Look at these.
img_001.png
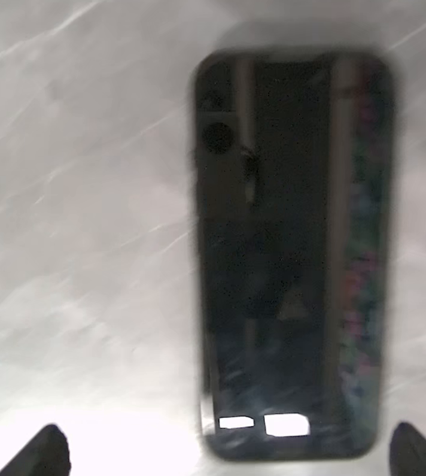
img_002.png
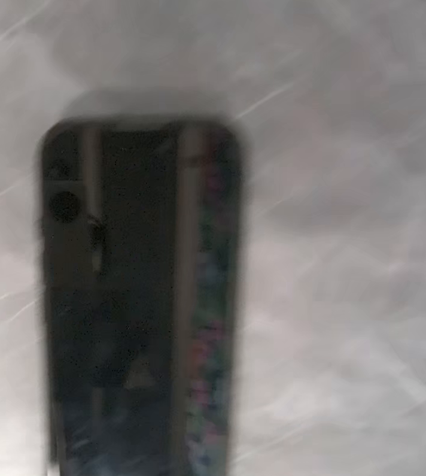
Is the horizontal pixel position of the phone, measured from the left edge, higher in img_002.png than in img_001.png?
No.

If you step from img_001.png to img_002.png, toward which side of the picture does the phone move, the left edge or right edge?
Left edge.

